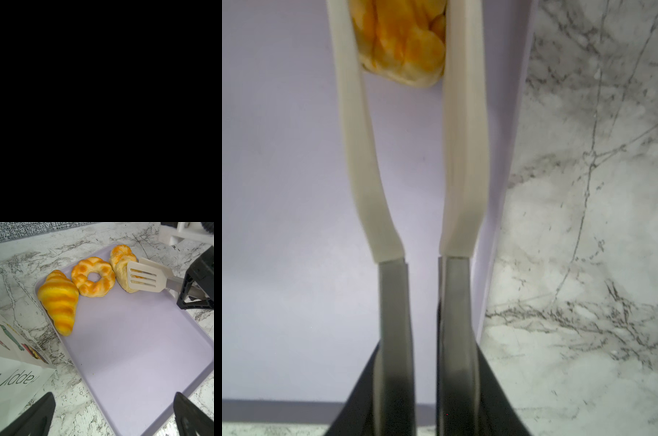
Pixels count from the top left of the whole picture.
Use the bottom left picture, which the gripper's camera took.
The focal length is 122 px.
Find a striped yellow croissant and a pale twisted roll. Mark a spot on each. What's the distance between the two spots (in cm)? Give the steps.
Striped yellow croissant: at (58, 301), depth ≈ 23.9 cm
Pale twisted roll: at (121, 265), depth ≈ 28.4 cm
Difference in the image plane ≈ 15.5 cm
Depth difference = 28.4 - 23.9 = 4.5 cm
Distance = sqrt(difference in the image plane^2 + depth difference^2) = sqrt(15.5^2 + 4.5^2) = 16.1 cm
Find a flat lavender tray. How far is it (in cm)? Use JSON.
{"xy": [140, 350], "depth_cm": 26.0}
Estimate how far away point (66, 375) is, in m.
0.24
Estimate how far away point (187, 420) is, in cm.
8.3
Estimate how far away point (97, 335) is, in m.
0.26
